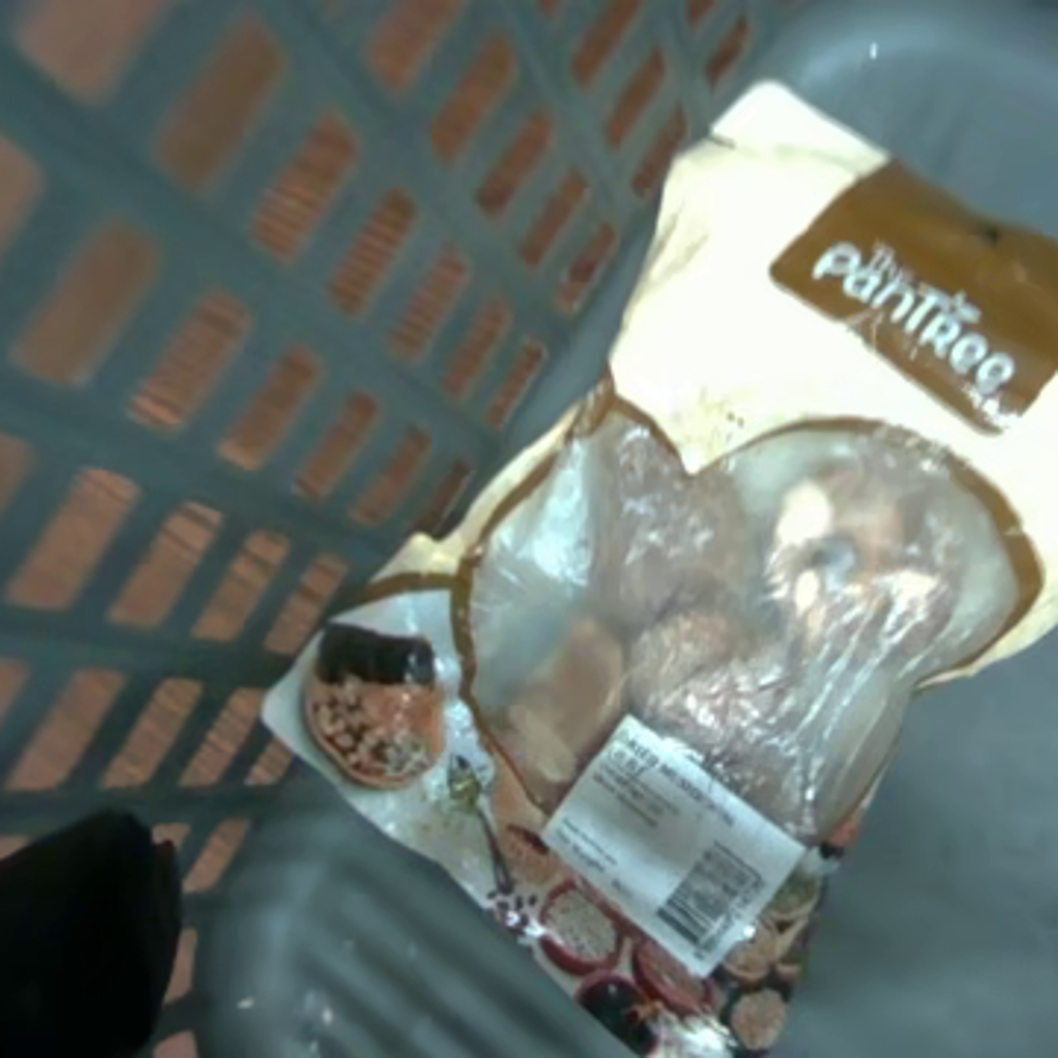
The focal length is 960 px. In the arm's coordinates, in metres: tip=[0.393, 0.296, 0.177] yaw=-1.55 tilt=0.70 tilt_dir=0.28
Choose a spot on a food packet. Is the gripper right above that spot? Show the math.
Food packet: at (909, 421)
Spot straight below the gripper: (731, 803)
Error right in the picture ≈ 0.042 m
Error up in the picture ≈ 0.087 m
Picture right, in the arm's axes = (cos(yaw), sin(yaw)) = (cos(-1.55), sin(-1.55)) = (0.021, -1.000)
Picture up, in the arm's axes = (-sin(yaw), cos(yaw)) = (1.000, 0.021)
Move = error right × picture right + error up × picture up = 0.042 × (0.021, -1.000) + 0.087 × (1.000, 0.021) = (0.088, -0.040) m
New position = tip + move = (0.393, 0.296) + (0.088, -0.040) = (0.481, 0.256) m
Distance to move = √(0.088² + (-0.040)²) = 0.097 m
Lined up (within 0.02 m)? 0.097 ≥ 0.02, so no
